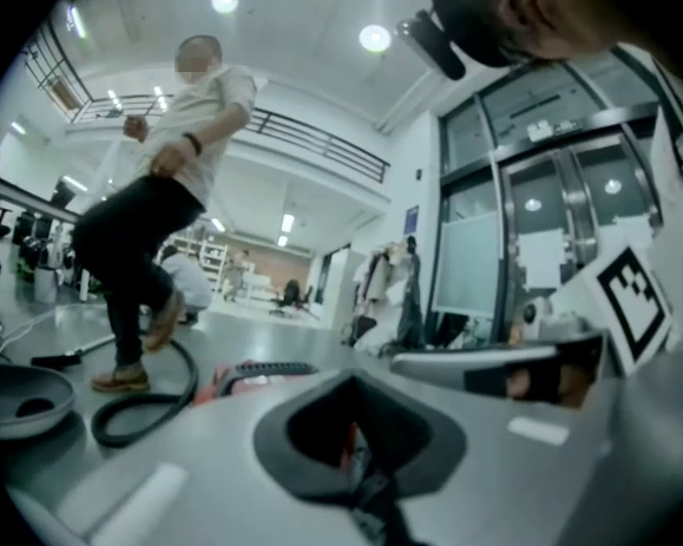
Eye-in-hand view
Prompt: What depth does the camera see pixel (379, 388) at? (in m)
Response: 0.08 m

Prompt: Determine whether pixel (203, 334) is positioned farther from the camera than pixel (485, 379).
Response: yes

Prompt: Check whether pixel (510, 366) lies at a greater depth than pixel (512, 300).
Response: no

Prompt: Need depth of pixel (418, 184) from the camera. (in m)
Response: 2.53 m

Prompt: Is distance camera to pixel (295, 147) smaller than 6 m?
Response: yes

